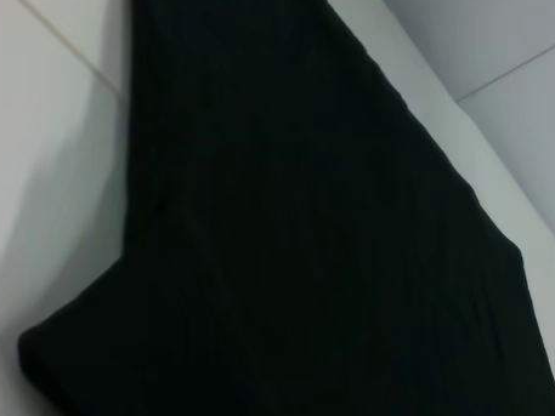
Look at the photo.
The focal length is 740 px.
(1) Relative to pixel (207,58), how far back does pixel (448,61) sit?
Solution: 569 mm
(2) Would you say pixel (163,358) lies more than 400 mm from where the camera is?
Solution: nope
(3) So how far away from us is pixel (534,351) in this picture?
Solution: 637 mm
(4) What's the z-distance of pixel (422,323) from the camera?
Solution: 448 mm
